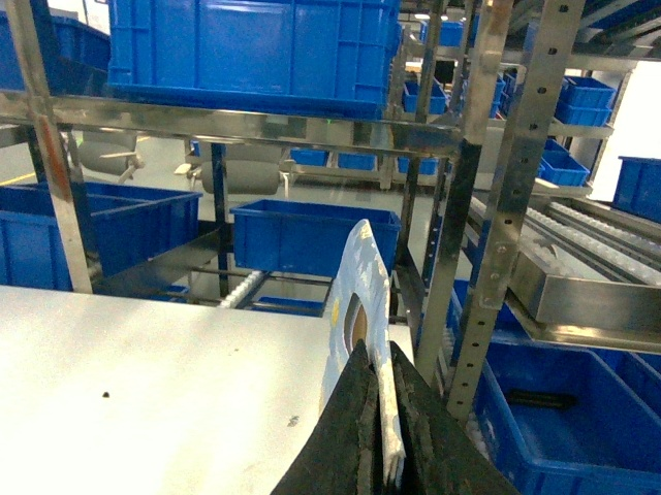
Input: depth from camera for the surface at (100,430)
In centimetres, please. Leave out the unit.
Output: 49.5
Input: Which is the closer of the two, the surface at (198,458) or the surface at (88,118)?
Output: surface at (198,458)
Input: Which lies at a shorter distance from the camera: the surface at (581,228) or the surface at (461,107)?
Output: surface at (461,107)
Input: Guess how far the surface at (216,347) is from the lens. In centimetres, please. Leave out the unit.
Output: 65.0
